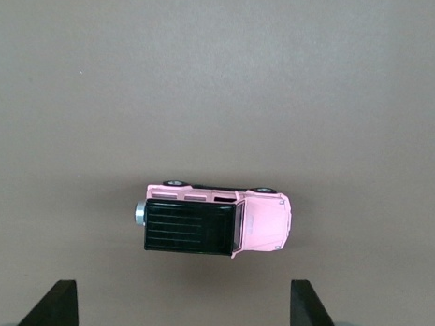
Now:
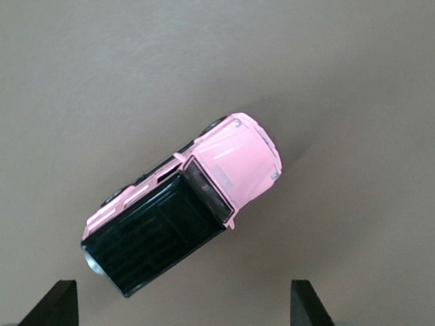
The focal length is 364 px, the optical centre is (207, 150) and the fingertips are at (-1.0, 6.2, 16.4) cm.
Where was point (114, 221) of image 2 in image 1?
[175, 202]
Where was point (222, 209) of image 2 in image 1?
[235, 242]
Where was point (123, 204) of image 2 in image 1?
[184, 195]
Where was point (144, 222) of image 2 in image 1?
[192, 216]
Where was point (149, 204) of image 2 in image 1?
[203, 209]
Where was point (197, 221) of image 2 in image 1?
[220, 239]
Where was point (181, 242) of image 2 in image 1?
[202, 243]
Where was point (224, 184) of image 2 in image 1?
[247, 229]
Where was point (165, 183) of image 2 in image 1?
[220, 204]
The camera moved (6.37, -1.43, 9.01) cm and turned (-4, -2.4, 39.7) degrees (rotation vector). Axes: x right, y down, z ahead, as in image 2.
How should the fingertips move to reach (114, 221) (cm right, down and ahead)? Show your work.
In image 1: (175, 202)
Lens distortion: small
Corrected for the turn = (175, 202) rotated by (4, 2.4, -39.7) degrees = (221, 181)
Parallax in x = 221 − 114 = 107 px
Pixels from centre = 221 − 207 = 14 px
Depth = (focal length × move right − pixels from centre × move ahead) ÷ parallax = (364 × 6.37 − 14 × 9.01) ÷ 107 = (2318.68 − 126.14) ÷ 107 = 2192.54 ÷ 107 = 20.5 cm
Right of the camera = (x − centre x) × depth ÷ focal length = (114 − 207) × 20.5 ÷ 364 = -5.2 cm
Down from the camera = (y − centre y) × depth ÷ focal length = (221 − 150) × 20.5 ÷ 364 = 4.0 cm
From the fingertips = (right, down, depth) − fingertips = (-5.2, 4.0, 20.5) − (-1.0, 6.2, 16.4) = (-4.2, -2.2, 4.1) cm
Between the fingers? no
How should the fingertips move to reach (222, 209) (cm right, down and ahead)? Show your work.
In image 1: (235, 242)
Lens distortion: small
Corrected for the turn = (235, 242) rotated by (4, 2.4, -39.7) degrees = (293, 174)
Parallax in x = 293 − 222 = 71 px
Pixels from centre = 293 − 207 = 86 px
Depth = (focal length × move right − pixels from centre × move ahead) ÷ parallax = (364 × 6.37 − 86 × 9.01) ÷ 71 = (2318.68 − 774.86) ÷ 71 = 1543.82 ÷ 71 = 21.7 cm
Right of the camera = (x − centre x) × depth ÷ focal length = (222 − 207) × 21.7 ÷ 364 = 0.9 cm
Down from the camera = (y − centre y) × depth ÷ focal length = (209 − 150) × 21.7 ÷ 364 = 3.5 cm
From the fingertips = (right, down, depth) − fingertips = (0.9, 3.5, 21.7) − (-1.0, 6.2, 16.4) = (1.9, -2.7, 5.3) cm
Between the fingers? no
